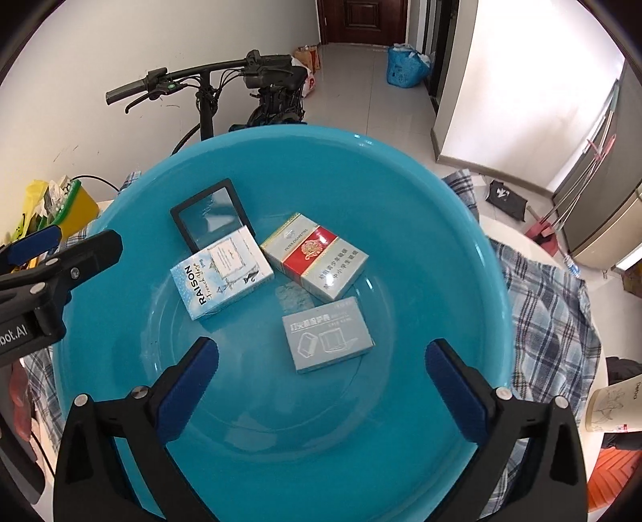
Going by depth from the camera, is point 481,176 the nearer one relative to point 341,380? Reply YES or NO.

NO.

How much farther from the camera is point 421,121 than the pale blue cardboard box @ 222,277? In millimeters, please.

1266 mm.

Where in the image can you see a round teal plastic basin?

462,225

